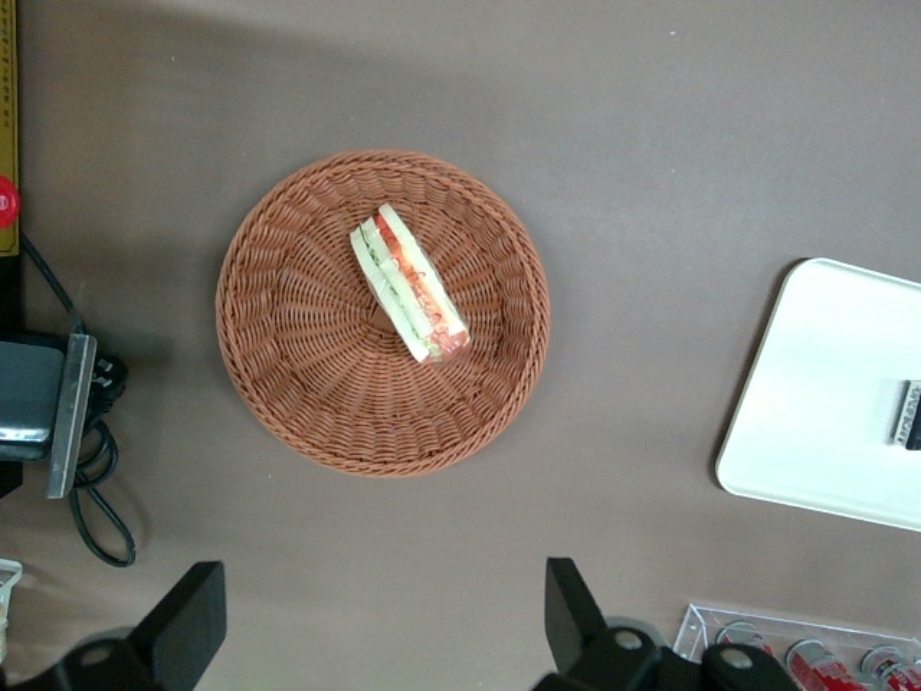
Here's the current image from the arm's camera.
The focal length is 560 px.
Check this for me: is the basket located at (301, 360) narrower than 600 millimeters? yes
To be centred horizontally in the shot, must the basket located at (301, 360) move to the right or to the left? right
where is the sandwich located at (410, 285) relative to the basket located at (301, 360) in camera left/right, up/down, forward/back terms? 115 millimeters to the right, 61 millimeters up and 95 millimeters back
